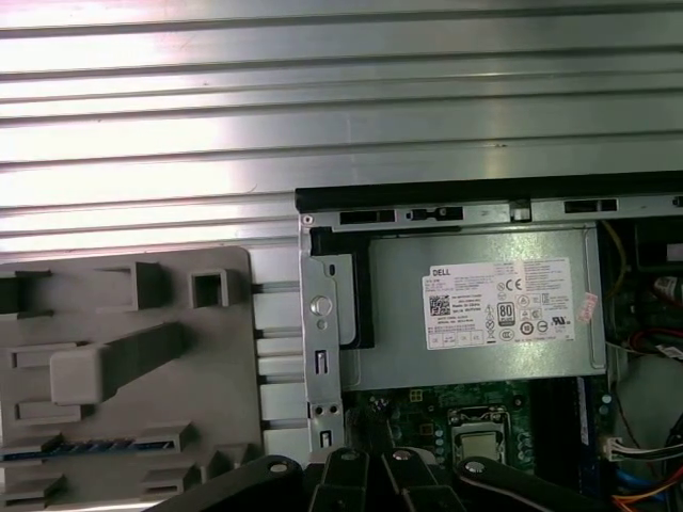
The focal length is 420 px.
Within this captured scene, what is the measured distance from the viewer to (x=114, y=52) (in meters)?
0.375

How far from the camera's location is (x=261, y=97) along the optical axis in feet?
1.232

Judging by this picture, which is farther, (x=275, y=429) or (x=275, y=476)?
(x=275, y=429)

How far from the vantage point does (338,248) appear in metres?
0.204

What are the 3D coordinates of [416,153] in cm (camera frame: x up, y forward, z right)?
(9.7, 37.7, 6.8)

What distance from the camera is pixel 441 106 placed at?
37.8 cm

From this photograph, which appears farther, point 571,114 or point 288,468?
point 571,114

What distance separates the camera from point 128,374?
26.4 centimetres

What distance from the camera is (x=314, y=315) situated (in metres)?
0.200

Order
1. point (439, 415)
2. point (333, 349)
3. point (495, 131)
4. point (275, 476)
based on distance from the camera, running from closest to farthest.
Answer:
point (275, 476) → point (333, 349) → point (439, 415) → point (495, 131)

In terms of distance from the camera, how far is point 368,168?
37.5cm

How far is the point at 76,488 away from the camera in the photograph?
355 mm

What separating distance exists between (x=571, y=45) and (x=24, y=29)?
0.494 m

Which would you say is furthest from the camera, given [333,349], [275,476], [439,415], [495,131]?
[495,131]

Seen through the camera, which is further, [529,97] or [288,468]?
[529,97]

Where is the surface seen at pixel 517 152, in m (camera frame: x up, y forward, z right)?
(0.099, 0.379, 0.159)

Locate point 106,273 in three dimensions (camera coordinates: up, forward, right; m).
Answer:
(-0.010, 0.361, -0.201)

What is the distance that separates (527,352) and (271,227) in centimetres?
23.4

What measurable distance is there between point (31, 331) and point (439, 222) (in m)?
0.357

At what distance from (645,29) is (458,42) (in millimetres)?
173

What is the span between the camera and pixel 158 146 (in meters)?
0.373

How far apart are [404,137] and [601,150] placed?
17.9cm

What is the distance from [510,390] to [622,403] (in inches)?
4.14
